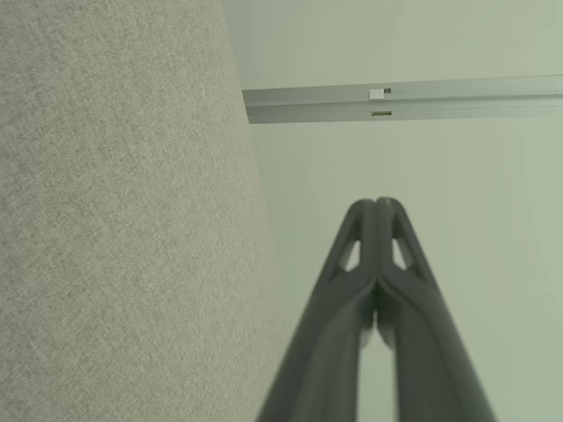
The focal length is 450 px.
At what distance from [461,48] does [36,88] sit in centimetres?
64.5

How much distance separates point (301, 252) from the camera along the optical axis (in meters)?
0.974

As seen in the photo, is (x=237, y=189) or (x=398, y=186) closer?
(x=237, y=189)

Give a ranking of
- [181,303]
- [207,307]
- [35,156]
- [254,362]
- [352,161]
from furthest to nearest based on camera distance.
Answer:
[352,161]
[254,362]
[207,307]
[181,303]
[35,156]

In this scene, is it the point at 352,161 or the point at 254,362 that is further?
the point at 352,161

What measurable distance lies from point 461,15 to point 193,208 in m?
0.551

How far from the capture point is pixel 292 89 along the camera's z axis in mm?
770

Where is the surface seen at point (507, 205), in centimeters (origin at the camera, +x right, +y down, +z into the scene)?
(42.9, -1.2, 79.5)

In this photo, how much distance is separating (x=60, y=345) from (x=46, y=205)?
0.060 meters

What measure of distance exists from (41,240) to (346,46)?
61.3cm

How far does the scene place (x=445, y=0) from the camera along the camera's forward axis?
637 millimetres

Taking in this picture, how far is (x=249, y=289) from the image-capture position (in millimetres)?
427

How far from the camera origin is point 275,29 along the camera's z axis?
0.717m

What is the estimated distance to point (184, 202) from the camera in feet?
1.020

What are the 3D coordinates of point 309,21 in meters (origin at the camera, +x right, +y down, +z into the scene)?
(0.045, -0.302, 0.699)

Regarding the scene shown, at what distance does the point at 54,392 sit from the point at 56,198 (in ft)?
0.270

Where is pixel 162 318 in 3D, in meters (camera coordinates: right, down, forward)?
(-0.068, 0.063, 0.286)

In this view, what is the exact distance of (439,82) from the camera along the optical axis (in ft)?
2.319

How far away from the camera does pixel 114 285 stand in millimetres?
245

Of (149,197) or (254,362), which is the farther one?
(254,362)

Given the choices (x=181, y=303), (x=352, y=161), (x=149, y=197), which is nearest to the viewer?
(x=149, y=197)

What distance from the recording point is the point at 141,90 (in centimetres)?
26.5

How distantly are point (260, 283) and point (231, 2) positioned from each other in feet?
1.539
